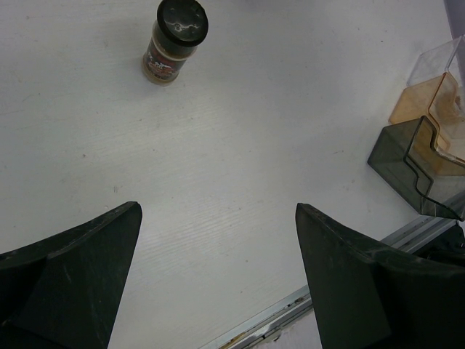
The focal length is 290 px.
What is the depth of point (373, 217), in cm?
43.9
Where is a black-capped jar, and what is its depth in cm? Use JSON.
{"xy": [168, 54], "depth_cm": 24.3}
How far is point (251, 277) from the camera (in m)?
0.353
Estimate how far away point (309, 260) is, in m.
0.125
